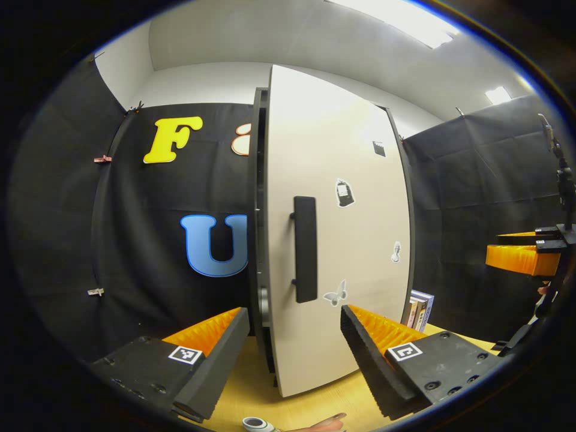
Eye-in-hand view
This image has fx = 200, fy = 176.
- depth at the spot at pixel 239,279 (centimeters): 77.3
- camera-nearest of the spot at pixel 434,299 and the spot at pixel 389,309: spot at pixel 389,309
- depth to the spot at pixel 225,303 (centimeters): 74.0
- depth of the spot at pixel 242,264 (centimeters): 78.4
